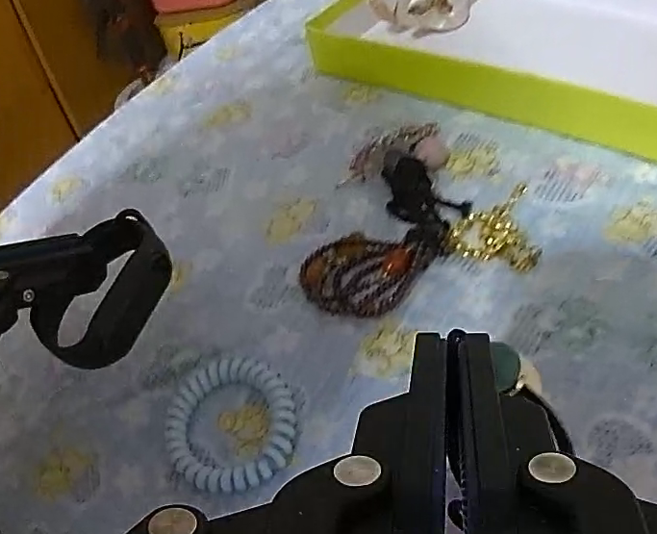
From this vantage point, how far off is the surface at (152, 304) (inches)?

Roughly 8.4 in.

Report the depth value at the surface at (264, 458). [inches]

7.7 in.

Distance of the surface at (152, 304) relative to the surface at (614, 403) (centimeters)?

~16.7 cm

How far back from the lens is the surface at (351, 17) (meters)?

Depth: 0.370 m.

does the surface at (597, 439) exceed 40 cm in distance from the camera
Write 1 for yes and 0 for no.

0

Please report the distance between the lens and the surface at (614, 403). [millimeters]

Its depth is about 179 mm.

